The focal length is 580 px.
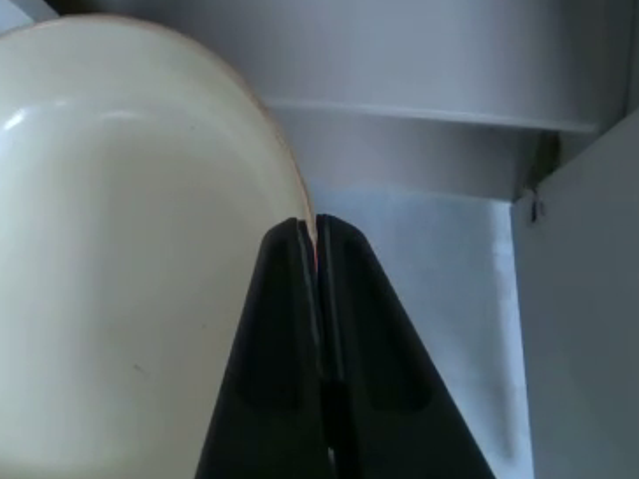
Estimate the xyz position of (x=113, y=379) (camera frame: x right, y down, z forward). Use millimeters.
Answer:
(-61, 41, 164)

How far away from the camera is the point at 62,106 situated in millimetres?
167

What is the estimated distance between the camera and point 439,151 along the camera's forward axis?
0.743m

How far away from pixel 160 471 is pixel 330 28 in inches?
16.01

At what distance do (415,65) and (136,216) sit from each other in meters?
0.352

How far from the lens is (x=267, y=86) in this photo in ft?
1.574

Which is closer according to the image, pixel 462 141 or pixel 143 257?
pixel 143 257

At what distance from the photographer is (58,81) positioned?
0.163 metres

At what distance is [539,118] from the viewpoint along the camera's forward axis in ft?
1.476

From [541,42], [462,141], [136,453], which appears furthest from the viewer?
[462,141]

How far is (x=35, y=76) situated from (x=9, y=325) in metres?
0.075

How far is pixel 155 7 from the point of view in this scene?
498mm

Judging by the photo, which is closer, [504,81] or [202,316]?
[202,316]

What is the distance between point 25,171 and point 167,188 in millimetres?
47

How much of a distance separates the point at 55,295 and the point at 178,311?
0.133 ft

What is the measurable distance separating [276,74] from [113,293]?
1.140 ft

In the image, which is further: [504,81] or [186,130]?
[504,81]

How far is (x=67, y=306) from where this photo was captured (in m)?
0.169

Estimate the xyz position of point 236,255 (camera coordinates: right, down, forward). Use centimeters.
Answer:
(-2.4, 0.4, 16.0)

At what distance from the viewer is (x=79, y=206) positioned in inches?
6.72

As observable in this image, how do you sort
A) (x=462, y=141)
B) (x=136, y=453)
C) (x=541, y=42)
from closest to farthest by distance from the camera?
(x=136, y=453) → (x=541, y=42) → (x=462, y=141)

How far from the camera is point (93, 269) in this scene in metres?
0.170

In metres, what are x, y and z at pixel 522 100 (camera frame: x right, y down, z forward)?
(0.152, -0.105, 0.452)
